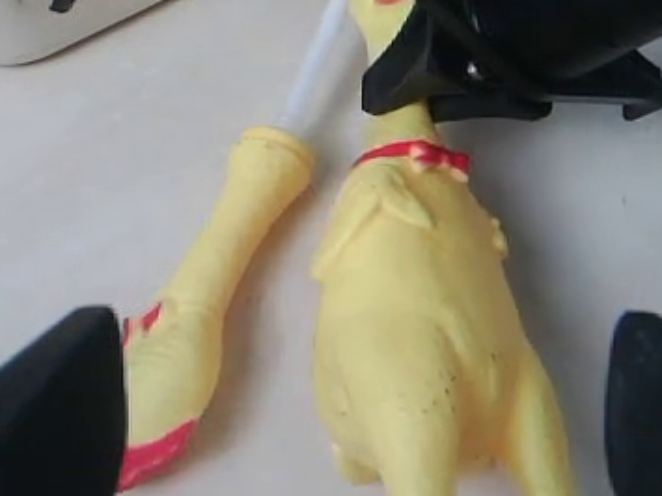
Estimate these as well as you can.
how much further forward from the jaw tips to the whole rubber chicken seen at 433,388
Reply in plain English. To be level with the whole rubber chicken seen at 433,388, the gripper must still advance 14.8 centimeters.
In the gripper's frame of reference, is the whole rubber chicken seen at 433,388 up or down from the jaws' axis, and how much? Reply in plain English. The gripper's vertical error to the whole rubber chicken seen at 433,388, expressed in its own frame, is 11.2 centimeters down.
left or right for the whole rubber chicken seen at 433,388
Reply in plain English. To line up with the whole rubber chicken seen at 433,388, the gripper must shift right.
